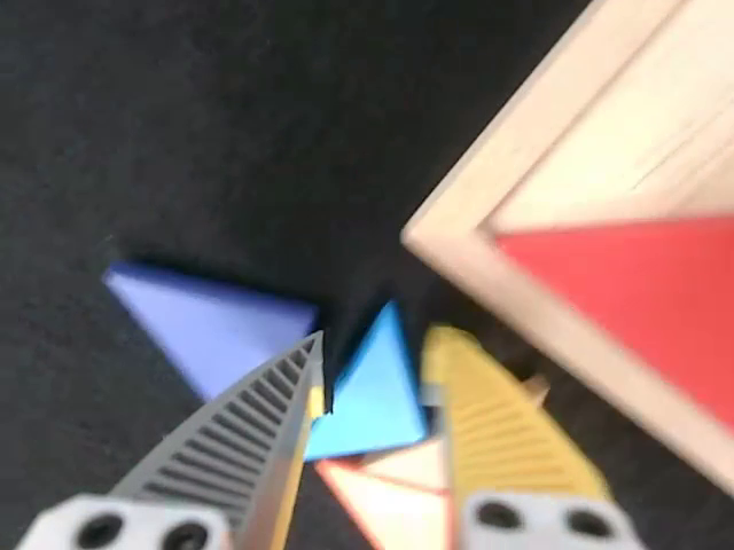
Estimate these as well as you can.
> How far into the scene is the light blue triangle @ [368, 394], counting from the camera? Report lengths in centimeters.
About 12.4 centimeters.
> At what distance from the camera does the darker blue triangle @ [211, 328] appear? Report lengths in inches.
About 4.7 inches from the camera.
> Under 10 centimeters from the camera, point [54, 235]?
No.
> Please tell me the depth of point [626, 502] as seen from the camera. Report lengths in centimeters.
Roughly 13.4 centimeters.
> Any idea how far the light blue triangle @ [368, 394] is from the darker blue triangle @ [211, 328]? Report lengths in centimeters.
About 4.0 centimeters apart.
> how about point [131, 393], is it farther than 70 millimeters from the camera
Yes.
